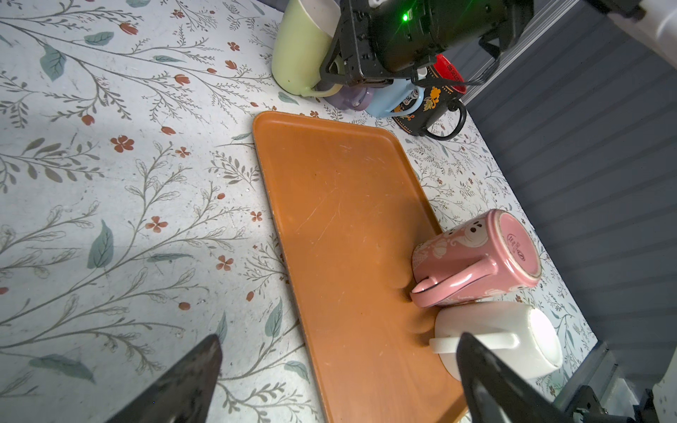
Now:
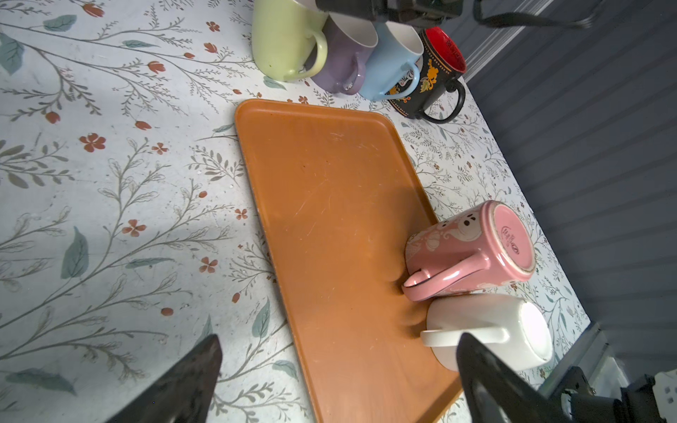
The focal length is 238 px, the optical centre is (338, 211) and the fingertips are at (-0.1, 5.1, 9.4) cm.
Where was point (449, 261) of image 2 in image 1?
[456, 268]
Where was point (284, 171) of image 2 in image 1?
[296, 178]
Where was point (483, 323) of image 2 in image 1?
[492, 328]
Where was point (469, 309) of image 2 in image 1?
[477, 316]
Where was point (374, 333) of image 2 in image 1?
[383, 339]
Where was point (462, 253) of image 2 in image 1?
[470, 259]
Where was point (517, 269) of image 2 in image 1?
[525, 274]
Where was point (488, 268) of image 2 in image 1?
[495, 273]
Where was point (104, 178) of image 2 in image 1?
[131, 177]
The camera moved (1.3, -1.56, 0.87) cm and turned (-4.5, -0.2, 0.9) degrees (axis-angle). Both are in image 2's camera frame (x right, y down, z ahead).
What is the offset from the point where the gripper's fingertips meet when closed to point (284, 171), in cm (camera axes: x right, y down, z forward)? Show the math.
Same point in image 1: (296, 178)
Lens distortion: small
With the camera's turn undone = (296, 178) rotated by (4.5, 0.2, -0.9) degrees = (296, 159)
Shift in x = 296 - 284 = 12 px
Pixels from centre = 296 - 338 = -42 px
Depth = (focal length * move right - pixels from centre * move ahead) / shift = (238 * 1.3 - (-42) * 0.87) / 12 = (309.4 - (-36.54)) / 12 = 345.94 / 12 = 28.8 cm
Right of the camera ~ -6.7 cm
Down from the camera ~ -4.6 cm
From the fingertips = (right, down, depth) - fingertips = (-6.7, -4.6, 28.8) - (-0.1, 5.1, 9.4) = (-6.6, -9.7, 19.4) cm
Would the fingertips close on that exact spot? no
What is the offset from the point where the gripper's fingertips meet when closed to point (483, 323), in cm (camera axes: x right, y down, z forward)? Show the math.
Same point in image 1: (492, 328)
Lens distortion: small
With the camera's turn undone = (492, 328) rotated by (4.5, 0.2, -0.9) degrees = (490, 304)
Shift in y = 304 - 323 = -19 px
Pixels from centre = 304 - 211 = 93 px
Depth = (focal length * move down - pixels from centre * move ahead) / shift = (238 * (-1.56) - 93 * 0.87) / (-19) = (-371.28 - 80.91) / (-19) = -452.19 / (-19) = 23.8 cm
Right of the camera ~ 14.5 cm
Down from the camera ~ 10.4 cm
From the fingertips = (right, down, depth) - fingertips = (14.5, 10.4, 23.8) - (-0.1, 5.1, 9.4) = (14.6, 5.3, 14.4) cm
Would the fingertips close on that exact spot? no
